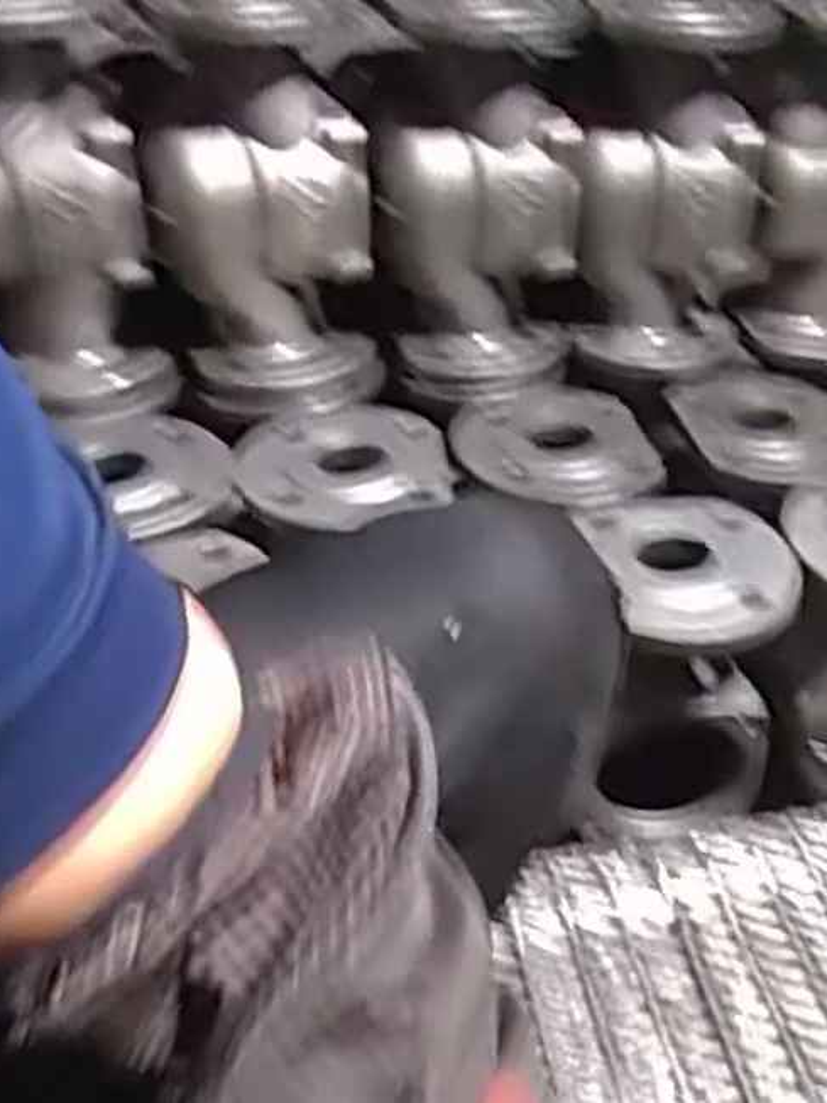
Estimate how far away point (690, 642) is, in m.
0.749
